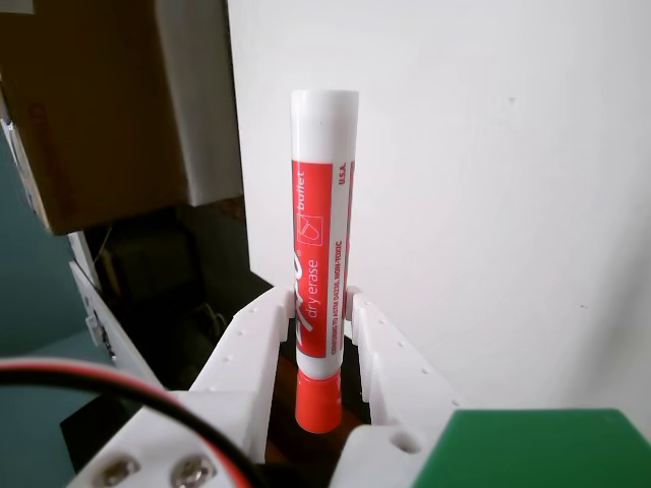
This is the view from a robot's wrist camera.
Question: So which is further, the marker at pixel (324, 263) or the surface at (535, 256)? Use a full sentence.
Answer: Of the marker at pixel (324, 263) and the surface at (535, 256), the more distant from the viewpoint is the surface at (535, 256).

